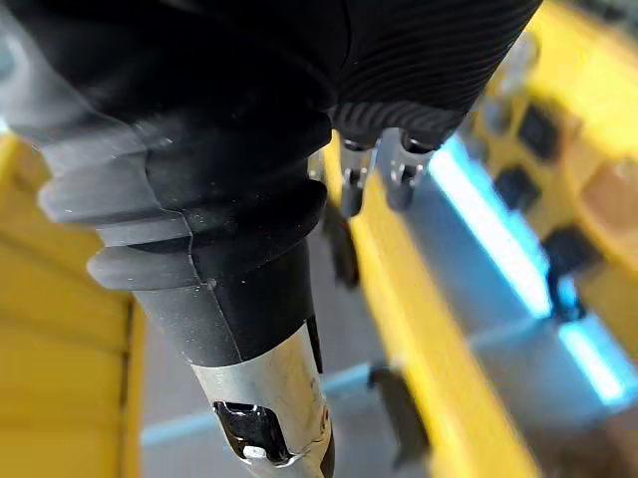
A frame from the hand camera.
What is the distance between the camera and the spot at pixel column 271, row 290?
78 mm.
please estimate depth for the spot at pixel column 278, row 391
95 mm.
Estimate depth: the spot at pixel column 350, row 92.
88 mm.
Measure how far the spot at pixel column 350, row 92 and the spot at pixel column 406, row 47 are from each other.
20 mm.
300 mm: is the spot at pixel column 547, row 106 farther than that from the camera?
Yes.
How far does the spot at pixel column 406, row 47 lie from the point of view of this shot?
72 mm.
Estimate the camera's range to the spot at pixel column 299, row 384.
99 mm.
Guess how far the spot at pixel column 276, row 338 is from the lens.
86 mm.
